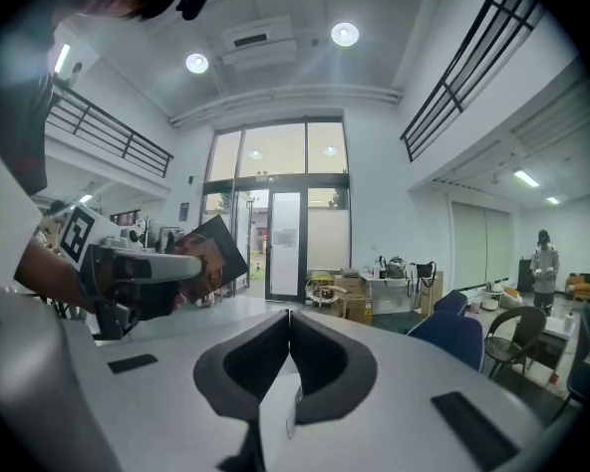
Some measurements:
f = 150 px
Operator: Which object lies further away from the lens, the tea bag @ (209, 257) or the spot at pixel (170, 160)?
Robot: spot at pixel (170, 160)
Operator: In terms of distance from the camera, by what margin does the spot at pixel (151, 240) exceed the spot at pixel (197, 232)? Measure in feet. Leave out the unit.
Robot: 9.3
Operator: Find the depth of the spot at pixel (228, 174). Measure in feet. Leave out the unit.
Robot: 11.9
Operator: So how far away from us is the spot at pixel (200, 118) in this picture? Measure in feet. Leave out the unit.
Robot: 10.9
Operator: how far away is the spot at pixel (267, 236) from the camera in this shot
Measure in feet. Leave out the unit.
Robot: 11.3
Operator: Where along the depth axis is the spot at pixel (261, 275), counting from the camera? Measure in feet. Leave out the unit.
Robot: 12.4
